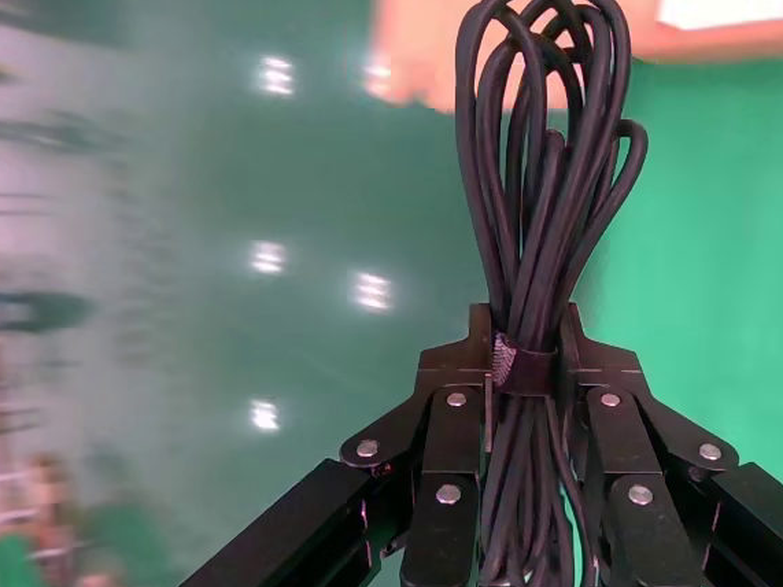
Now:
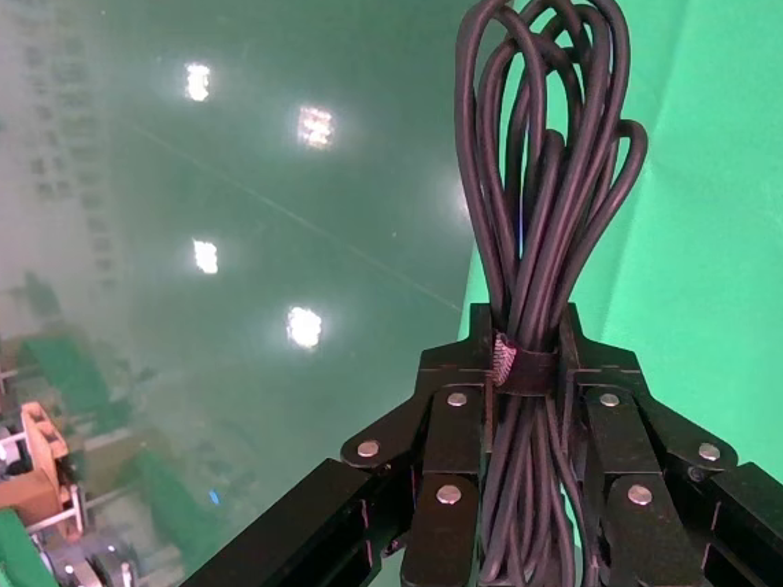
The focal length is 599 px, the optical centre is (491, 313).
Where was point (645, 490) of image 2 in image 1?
on the gripper
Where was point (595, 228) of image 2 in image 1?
on the gripper
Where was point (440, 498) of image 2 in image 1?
on the gripper
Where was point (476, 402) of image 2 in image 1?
on the gripper
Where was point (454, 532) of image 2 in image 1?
on the gripper
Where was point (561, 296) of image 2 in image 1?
on the gripper
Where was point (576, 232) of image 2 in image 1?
on the gripper
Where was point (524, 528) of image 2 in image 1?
moved
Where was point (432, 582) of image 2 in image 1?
on the gripper
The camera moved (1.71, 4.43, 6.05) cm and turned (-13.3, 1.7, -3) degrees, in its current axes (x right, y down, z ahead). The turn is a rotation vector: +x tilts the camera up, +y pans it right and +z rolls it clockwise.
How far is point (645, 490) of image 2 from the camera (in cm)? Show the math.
In image 1: it moves with the camera, so can't triangulate
Depth ≈ 9.5 cm
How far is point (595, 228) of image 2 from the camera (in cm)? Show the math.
In image 1: it moves with the camera, so can't triangulate
Depth ≈ 14.4 cm
